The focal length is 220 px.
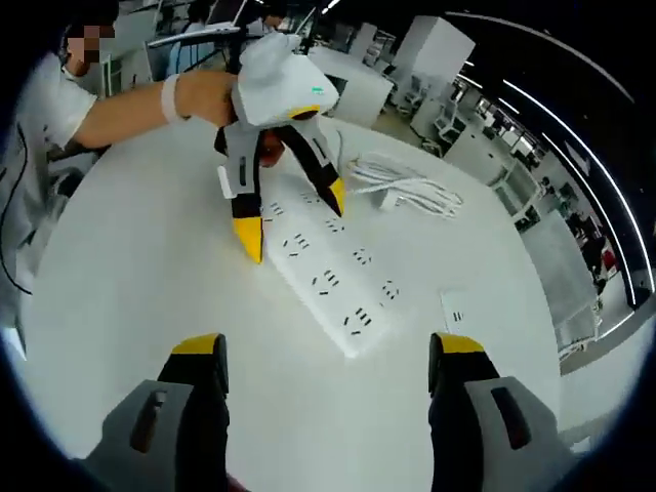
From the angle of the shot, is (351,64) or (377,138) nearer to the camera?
(377,138)

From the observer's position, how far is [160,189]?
21.3cm

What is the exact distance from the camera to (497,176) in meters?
1.780

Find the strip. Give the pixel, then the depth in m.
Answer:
(328, 275), 0.194 m

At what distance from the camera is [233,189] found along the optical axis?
168 millimetres

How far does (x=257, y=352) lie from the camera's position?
16.1 cm

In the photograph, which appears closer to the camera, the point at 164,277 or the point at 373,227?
the point at 164,277

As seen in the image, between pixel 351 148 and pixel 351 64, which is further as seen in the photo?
pixel 351 64

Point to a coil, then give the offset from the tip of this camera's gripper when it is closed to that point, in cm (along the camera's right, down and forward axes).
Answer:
(410,187), offset (11.5, -14.4, 18.2)

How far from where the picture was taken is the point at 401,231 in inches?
12.09

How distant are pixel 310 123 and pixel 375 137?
1.124ft

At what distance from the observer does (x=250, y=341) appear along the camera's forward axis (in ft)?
0.538

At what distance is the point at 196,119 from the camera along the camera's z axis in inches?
12.62

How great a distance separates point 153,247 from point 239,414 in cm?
18.1

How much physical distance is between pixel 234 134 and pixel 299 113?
0.063 m

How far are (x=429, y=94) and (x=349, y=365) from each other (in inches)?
169.56

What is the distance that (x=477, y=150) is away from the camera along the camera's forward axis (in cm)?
202.1

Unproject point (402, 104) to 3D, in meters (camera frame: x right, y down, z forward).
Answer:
(1.459, -2.773, 3.447)

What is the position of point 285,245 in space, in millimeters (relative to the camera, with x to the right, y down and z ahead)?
(-40, 1, 202)
